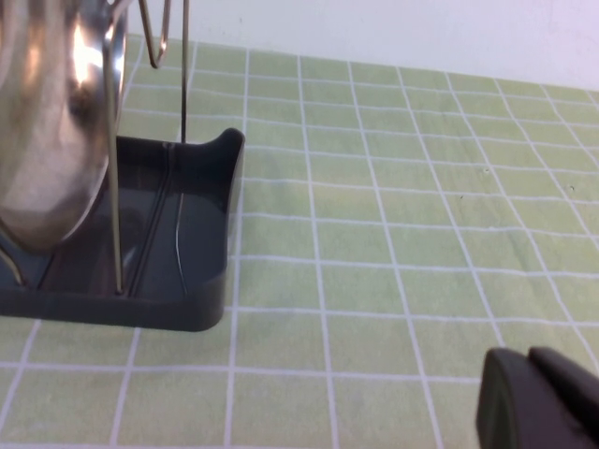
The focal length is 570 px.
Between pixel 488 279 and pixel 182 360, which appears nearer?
pixel 182 360

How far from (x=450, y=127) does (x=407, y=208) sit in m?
0.146

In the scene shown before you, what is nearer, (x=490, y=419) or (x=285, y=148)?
(x=490, y=419)

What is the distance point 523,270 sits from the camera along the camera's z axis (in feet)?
1.320

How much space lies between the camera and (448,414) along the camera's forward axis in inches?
12.03

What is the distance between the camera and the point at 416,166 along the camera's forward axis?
482 mm

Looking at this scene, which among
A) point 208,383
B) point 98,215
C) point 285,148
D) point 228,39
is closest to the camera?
point 208,383

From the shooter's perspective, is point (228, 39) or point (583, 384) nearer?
point (583, 384)

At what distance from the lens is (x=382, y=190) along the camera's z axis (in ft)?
1.475

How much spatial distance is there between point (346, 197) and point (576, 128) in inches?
11.36

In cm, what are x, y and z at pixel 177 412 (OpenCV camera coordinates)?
(-6.0, 8.7, 28.4)

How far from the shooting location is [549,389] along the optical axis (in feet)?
0.315

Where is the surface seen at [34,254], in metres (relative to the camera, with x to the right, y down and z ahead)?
(-0.158, 0.011, 0.344)

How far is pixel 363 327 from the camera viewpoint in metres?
0.342

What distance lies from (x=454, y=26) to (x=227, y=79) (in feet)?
0.791

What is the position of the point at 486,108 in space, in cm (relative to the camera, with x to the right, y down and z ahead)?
(19.1, -13.1, 58.1)

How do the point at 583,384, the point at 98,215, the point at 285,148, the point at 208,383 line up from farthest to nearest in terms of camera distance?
the point at 285,148 > the point at 98,215 > the point at 208,383 > the point at 583,384

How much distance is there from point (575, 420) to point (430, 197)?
0.373m

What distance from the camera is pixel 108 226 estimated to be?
14.76 inches

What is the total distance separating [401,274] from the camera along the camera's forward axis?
38.1 centimetres

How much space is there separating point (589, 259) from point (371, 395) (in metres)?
0.220

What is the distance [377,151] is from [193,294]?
251 mm

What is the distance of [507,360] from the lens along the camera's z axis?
0.353ft
